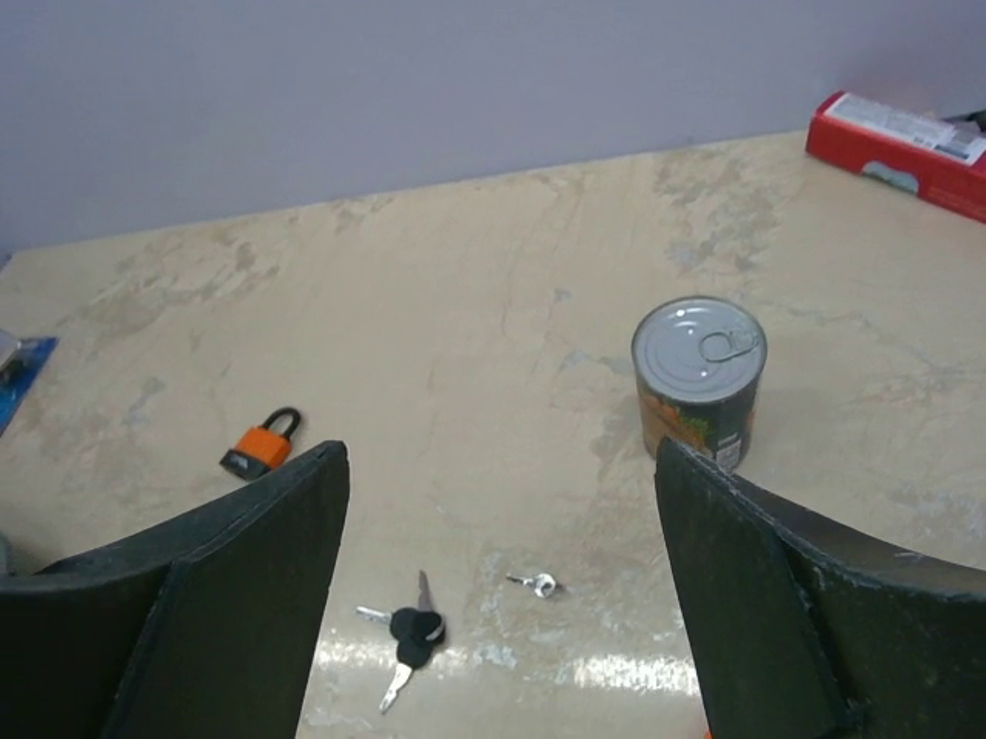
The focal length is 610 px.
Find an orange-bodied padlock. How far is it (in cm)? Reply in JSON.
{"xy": [262, 450], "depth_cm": 49.7}
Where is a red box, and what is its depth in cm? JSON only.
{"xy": [929, 157], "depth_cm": 46.7}
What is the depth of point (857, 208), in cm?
50.9
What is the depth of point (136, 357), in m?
0.634
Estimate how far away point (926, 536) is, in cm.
36.2
